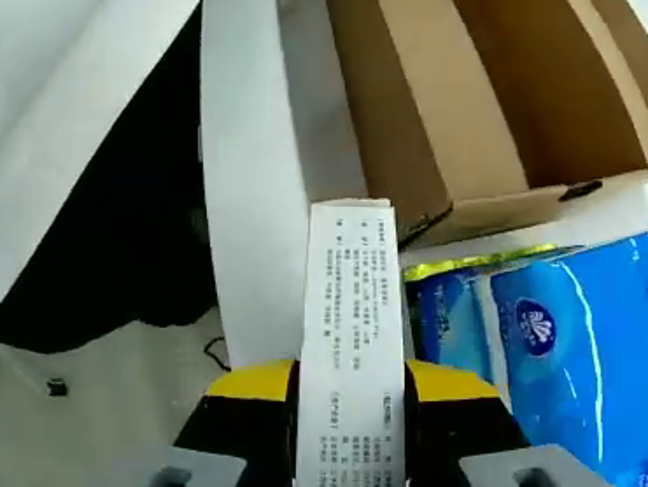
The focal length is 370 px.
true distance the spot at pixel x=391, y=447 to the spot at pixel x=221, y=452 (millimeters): 45
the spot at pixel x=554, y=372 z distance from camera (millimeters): 93
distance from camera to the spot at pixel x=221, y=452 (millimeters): 69
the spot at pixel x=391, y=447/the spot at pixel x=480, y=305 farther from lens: spot at pixel x=480, y=305
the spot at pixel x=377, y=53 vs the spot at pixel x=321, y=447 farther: spot at pixel x=377, y=53
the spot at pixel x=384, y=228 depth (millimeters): 119
